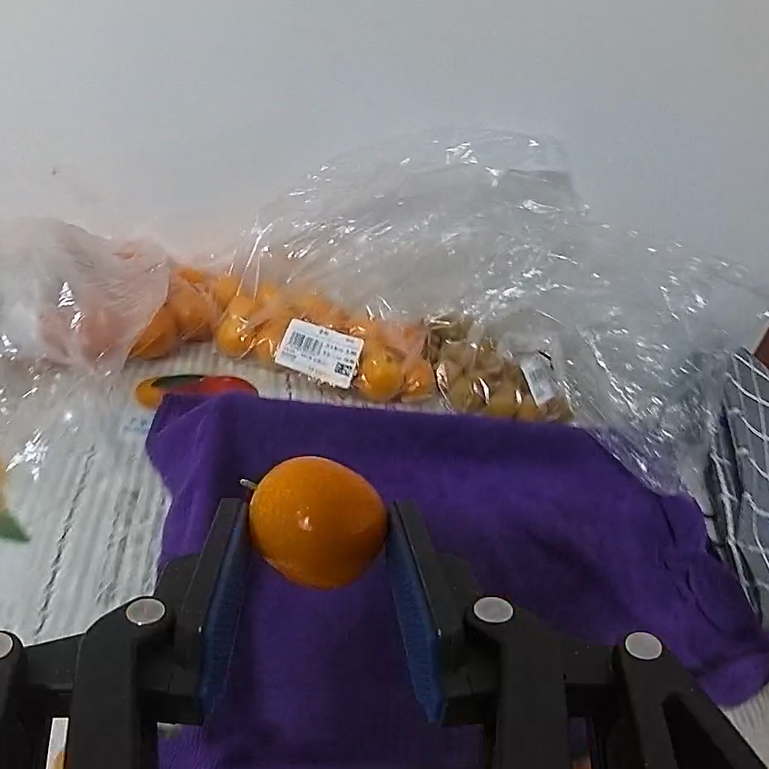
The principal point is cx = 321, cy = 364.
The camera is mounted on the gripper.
Camera-frame coordinates of the white barcode label (x right, y down, z forward), in inches?
(0.2, -0.9, 14.5)
Identify the orange kumquat and give its position relative to the camera as x, y, z in inches, using the axes x right, y down, z forward.
(0.0, 1.1, 4.2)
